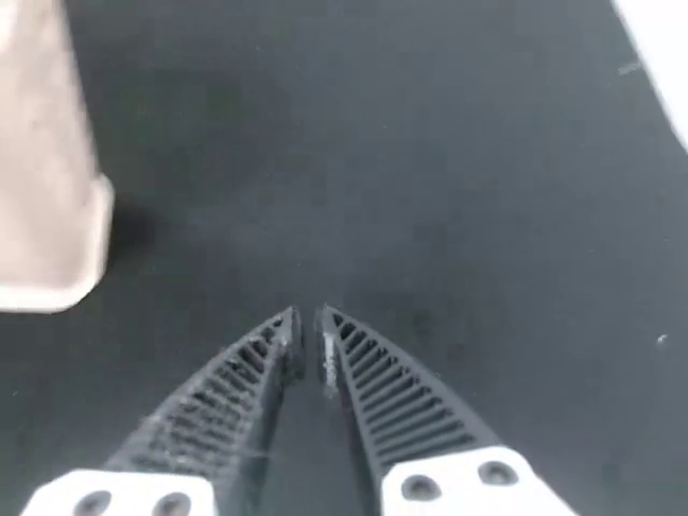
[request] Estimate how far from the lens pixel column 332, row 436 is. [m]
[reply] About 0.240m.
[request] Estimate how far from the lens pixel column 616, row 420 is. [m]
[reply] About 0.289m.
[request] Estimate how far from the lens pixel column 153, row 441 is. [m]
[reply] About 0.086m.
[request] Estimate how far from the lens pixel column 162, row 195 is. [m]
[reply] About 0.263m.
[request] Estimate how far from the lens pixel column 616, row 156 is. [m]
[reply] About 0.379m.
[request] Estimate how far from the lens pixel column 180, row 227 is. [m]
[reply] About 0.259m.
